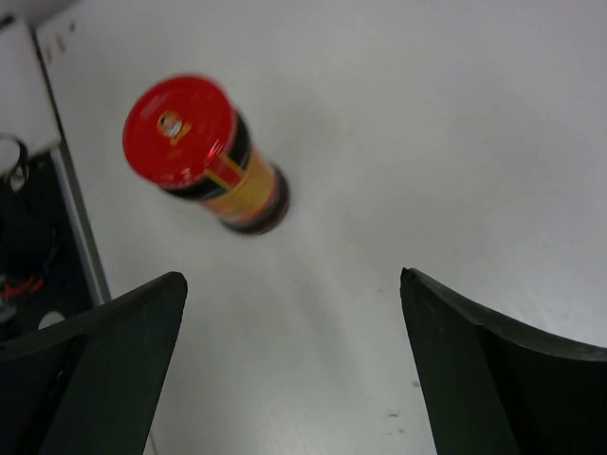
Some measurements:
Input: Am I right that the red-lidded jar is wider than 3 centimetres?
Output: Yes
